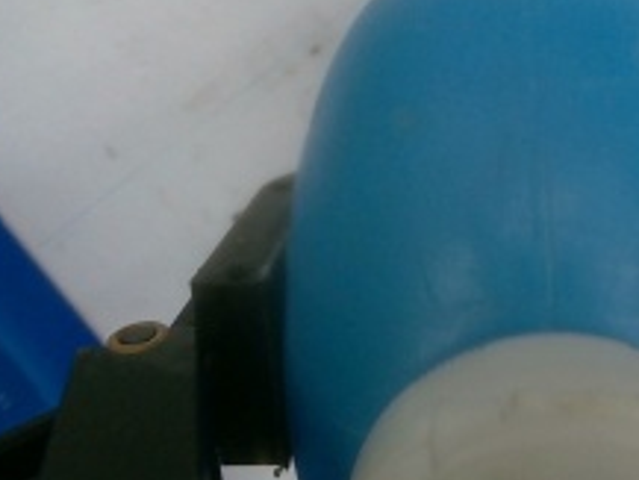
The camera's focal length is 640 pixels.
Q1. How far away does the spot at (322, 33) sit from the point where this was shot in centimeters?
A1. 24.3 centimetres

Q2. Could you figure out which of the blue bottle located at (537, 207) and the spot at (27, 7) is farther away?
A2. the spot at (27, 7)

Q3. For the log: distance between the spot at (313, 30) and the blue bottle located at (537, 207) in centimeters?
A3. 19.5 centimetres

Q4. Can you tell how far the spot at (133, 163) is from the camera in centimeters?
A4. 27.4 centimetres

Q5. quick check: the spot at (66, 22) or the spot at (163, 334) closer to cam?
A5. the spot at (163, 334)

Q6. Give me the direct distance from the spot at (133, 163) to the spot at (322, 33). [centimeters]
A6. 9.3 centimetres

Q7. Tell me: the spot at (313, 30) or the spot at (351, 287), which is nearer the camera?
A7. the spot at (351, 287)

